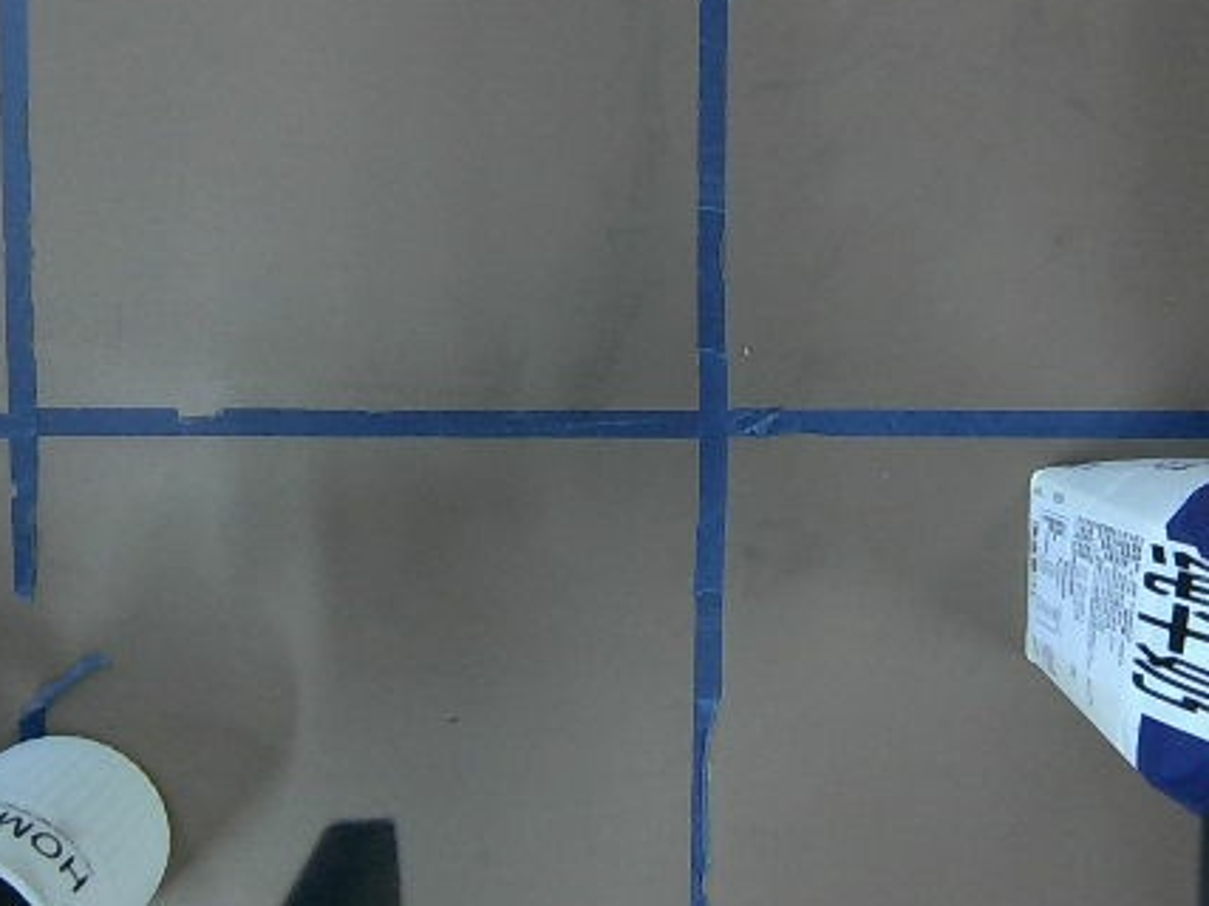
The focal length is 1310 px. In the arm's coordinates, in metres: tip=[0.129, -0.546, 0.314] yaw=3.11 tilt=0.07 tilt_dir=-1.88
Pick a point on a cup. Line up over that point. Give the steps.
Cup: at (24, 845)
Spot straight below the gripper: (714, 506)
Offset right in the picture ≈ -0.217 m
Offset up in the picture ≈ -0.092 m
Picture right, in the arm's axes = (cos(yaw), sin(yaw)) = (cos(3.11), sin(3.11)) = (-1.000, 0.032)
Picture up, in the arm's axes = (-sin(yaw), cos(yaw)) = (-0.032, -1.000)
Move = offset right × picture right + offset up × picture up = -0.217 × (-1.000, 0.032) + (-0.092) × (-0.032, -1.000) = (0.220, 0.085) m
Target = tip + move = (0.129, -0.546) + (0.220, 0.085) = (0.349, -0.461) m
Distance to move = √(0.220² + 0.085²) = 0.236 m
Lined up already (within 0.02 m)? 0.236 ≥ 0.02, so no
